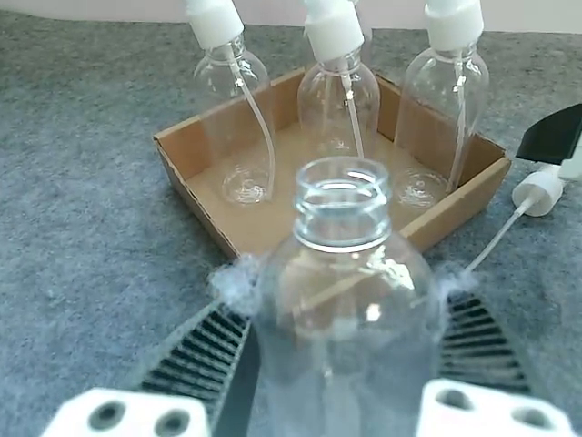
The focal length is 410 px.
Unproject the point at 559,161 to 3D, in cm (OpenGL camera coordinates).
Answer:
(11.4, 2.4, -17.5)

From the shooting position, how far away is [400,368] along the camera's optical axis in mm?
110

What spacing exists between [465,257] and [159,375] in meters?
0.195

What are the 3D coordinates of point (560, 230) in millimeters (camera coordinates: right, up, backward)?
(161, -8, -245)

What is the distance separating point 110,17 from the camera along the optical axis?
0.466 metres

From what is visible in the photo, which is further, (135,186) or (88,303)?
(135,186)

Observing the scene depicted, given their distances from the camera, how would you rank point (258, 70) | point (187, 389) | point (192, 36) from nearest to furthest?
point (187, 389) < point (258, 70) < point (192, 36)

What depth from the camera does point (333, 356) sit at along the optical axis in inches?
4.36

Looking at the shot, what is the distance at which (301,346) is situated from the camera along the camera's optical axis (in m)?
0.112

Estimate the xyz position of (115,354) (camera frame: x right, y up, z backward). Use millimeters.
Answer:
(-92, -71, -216)

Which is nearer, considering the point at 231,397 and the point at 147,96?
the point at 231,397

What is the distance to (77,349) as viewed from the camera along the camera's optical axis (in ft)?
0.721

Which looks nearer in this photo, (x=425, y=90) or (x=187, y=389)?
(x=187, y=389)

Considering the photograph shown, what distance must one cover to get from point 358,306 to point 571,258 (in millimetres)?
189

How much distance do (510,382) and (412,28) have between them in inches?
15.73

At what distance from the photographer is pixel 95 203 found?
0.947ft

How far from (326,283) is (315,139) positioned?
0.128 metres

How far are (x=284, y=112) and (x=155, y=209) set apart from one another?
0.119m

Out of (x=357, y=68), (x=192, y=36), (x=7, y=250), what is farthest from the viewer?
(x=192, y=36)

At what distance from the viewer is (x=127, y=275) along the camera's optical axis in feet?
0.813

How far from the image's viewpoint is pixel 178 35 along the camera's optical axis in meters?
0.435

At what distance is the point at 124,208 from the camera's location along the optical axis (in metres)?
0.283

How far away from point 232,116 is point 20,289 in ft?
0.539
